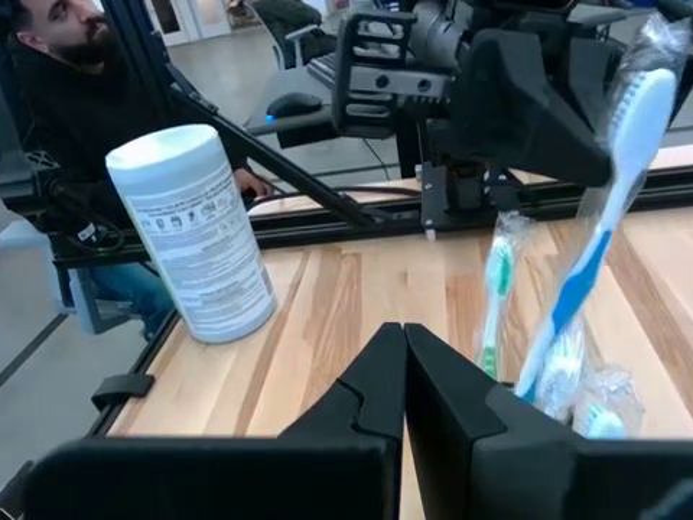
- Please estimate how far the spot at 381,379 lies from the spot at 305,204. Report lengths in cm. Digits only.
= 68.9
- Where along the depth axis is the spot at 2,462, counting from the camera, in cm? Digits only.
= 151.6
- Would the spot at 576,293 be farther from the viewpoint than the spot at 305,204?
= No
